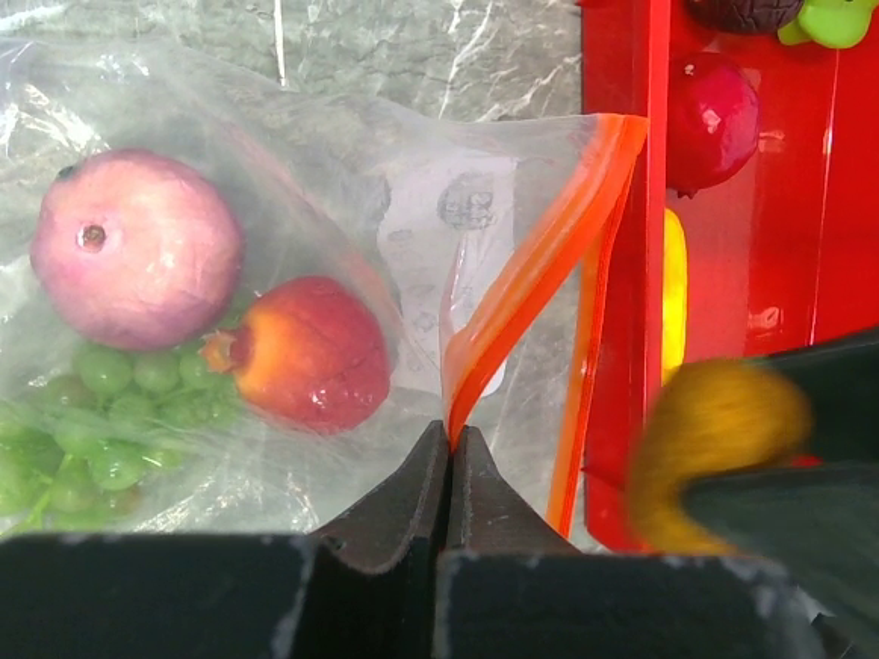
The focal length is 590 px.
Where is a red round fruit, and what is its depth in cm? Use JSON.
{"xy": [714, 105], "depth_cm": 32.0}
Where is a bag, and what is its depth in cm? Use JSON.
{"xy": [421, 257], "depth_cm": 32.3}
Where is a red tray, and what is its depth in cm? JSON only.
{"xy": [805, 248], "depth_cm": 49.2}
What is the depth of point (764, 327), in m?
0.485
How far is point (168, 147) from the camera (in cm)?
26.2
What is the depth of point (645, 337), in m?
0.328
